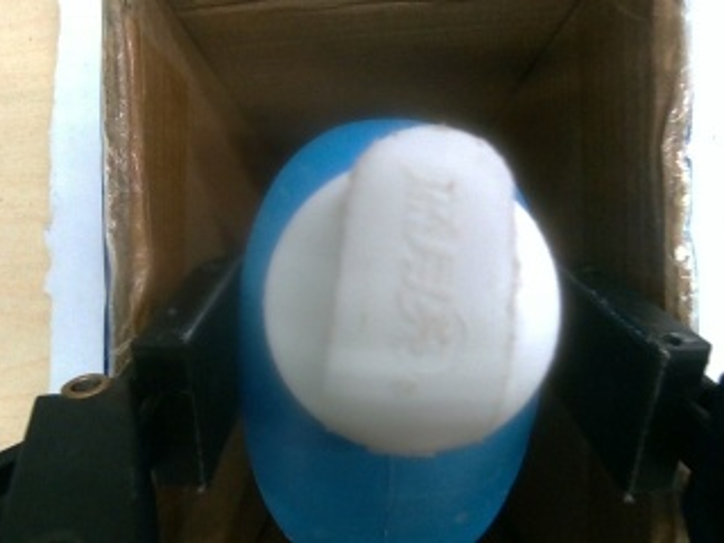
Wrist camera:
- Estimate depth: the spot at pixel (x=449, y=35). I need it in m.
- 0.125 meters
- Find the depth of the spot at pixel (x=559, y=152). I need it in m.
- 0.130 meters
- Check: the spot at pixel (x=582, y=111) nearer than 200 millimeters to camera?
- Yes
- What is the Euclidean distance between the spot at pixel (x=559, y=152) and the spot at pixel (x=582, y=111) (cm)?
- 1.4 centimeters
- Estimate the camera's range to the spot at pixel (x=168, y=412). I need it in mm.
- 69 millimeters
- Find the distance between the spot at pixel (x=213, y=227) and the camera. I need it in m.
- 0.133 meters
